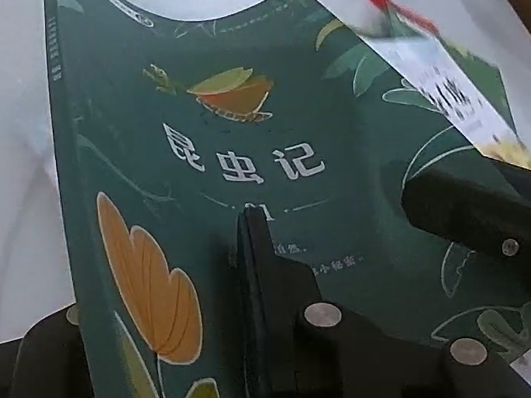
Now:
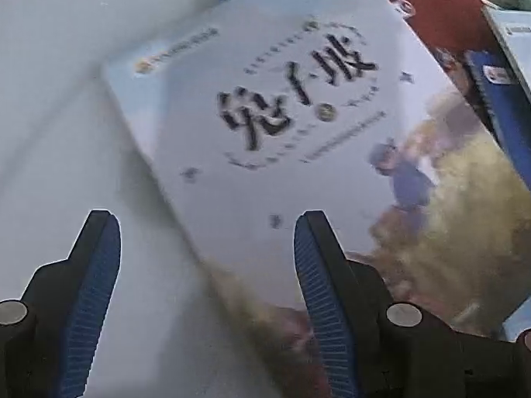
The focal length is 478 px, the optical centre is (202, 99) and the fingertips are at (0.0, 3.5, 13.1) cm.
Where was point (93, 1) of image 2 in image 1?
[12, 76]
